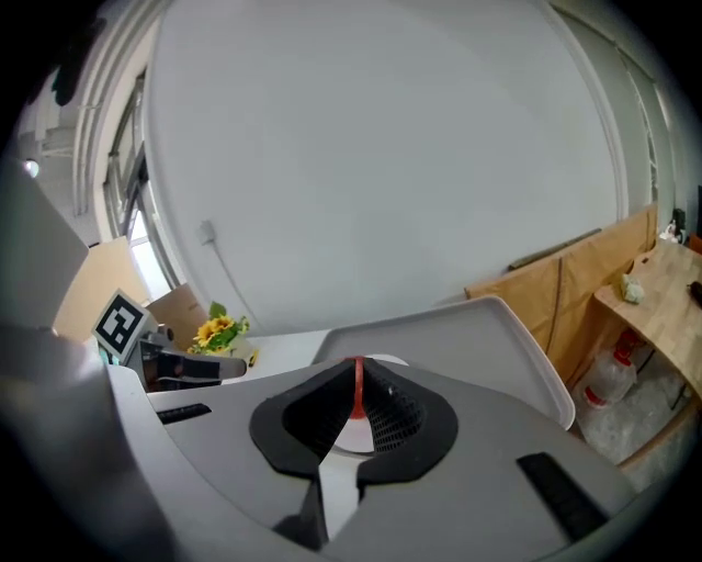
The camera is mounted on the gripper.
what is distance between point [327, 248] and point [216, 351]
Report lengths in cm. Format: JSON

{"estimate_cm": 49.4}

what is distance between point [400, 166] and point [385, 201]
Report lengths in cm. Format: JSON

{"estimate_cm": 10.5}

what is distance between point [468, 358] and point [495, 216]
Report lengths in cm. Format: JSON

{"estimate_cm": 43.5}

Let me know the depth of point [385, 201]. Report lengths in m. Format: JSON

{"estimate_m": 0.432}

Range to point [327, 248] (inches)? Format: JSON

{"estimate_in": 20.3}

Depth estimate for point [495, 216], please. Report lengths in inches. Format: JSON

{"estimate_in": 15.4}

